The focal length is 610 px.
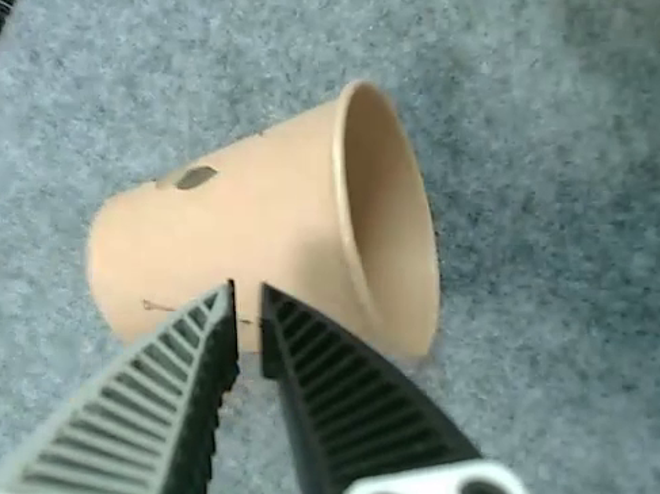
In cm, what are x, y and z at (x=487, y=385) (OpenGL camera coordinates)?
(5.2, -4.6, -20.8)

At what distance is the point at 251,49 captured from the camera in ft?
0.755

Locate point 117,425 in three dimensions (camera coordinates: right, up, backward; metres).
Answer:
(-0.032, -0.027, -0.091)

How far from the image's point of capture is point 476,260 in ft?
0.681

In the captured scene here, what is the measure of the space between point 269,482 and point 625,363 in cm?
13.0

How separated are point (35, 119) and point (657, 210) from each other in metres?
0.242

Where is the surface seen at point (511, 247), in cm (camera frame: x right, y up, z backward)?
(5.9, 0.0, -20.5)

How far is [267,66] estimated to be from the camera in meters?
0.229

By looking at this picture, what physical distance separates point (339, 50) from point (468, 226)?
0.079m

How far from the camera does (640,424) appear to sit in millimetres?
196

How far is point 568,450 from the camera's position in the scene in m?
0.202

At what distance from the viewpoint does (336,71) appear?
223 millimetres

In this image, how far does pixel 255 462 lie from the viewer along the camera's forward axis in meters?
0.233

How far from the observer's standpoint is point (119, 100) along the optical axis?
248 millimetres

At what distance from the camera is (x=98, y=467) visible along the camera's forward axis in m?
0.084
